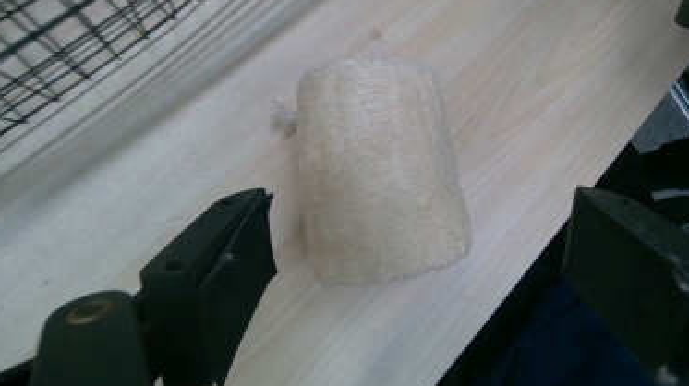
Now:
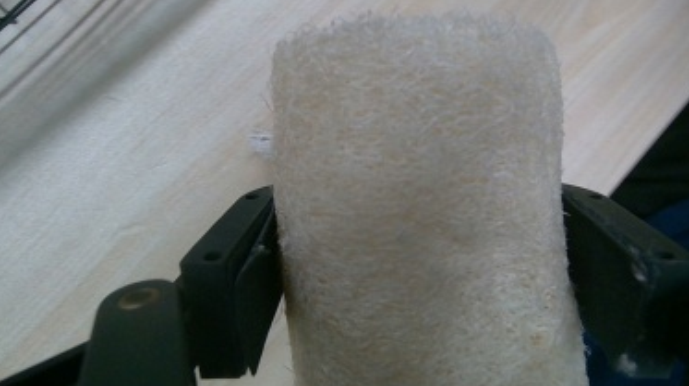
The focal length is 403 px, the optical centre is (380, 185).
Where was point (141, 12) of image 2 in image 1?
[204, 57]
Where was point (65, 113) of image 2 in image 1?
[139, 127]
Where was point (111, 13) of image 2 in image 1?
[183, 57]
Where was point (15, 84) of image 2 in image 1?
[107, 103]
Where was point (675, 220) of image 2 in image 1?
hidden
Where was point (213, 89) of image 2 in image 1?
[251, 116]
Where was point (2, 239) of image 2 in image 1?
[76, 222]
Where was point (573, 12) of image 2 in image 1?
[527, 73]
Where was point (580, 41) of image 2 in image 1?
[535, 95]
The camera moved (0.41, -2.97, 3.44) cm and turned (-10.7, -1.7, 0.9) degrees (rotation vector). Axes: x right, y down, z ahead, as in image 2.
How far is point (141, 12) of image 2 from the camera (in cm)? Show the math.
Same point in image 1: (204, 57)
Lens distortion: small
Without the rotation = (204, 57) rotated by (10.7, 1.7, -0.9) degrees = (202, -27)
Disparity in x = 202 - 141 = 61 px
Pixels from centre = 202 - 380 = -178 px
Depth = (focal length * move right - pixels from centre * move ahead) / disparity = (403 * 0.41 - (-178) * 3.44) / 61 = (165.23 - (-612.32)) / 61 = 777.55 / 61 = 12.7 cm
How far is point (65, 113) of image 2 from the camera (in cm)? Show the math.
Same point in image 1: (139, 127)
Lens distortion: small
Without the rotation = (139, 127) rotated by (10.7, 1.7, -0.9) degrees = (143, 53)
Disparity in x = 143 - 65 = 78 px
Pixels from centre = 143 - 380 = -237 px
Depth = (focal length * move right - pixels from centre * move ahead) / disparity = (403 * 0.41 - (-237) * 3.44) / 78 = (165.23 - (-815.28)) / 78 = 980.51 / 78 = 12.6 cm
